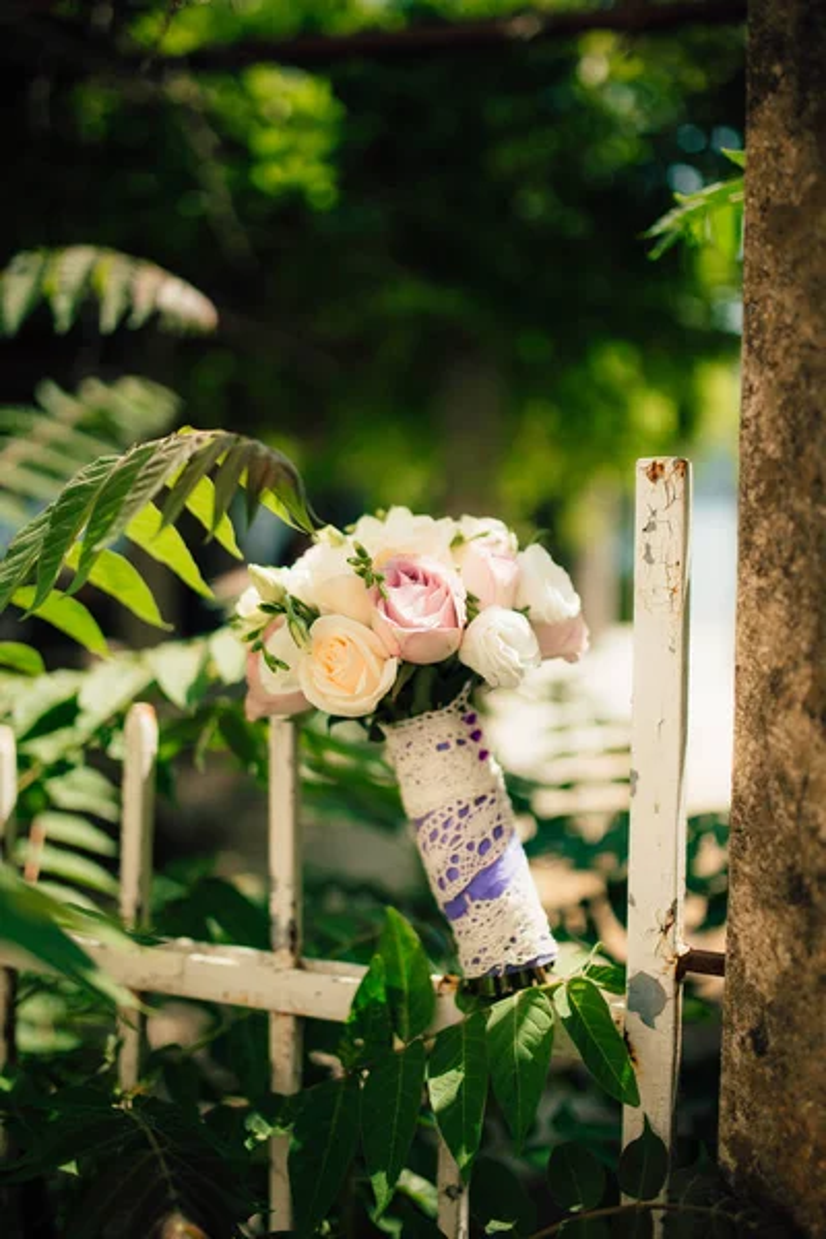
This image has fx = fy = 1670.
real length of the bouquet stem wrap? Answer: close to 16.6cm
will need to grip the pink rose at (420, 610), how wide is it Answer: 5.2cm, roughly.
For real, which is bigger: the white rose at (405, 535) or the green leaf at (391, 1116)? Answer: Larger one: the green leaf.
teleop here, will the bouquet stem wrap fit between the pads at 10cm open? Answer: Yes
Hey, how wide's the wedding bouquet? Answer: Approximately 21.1cm.
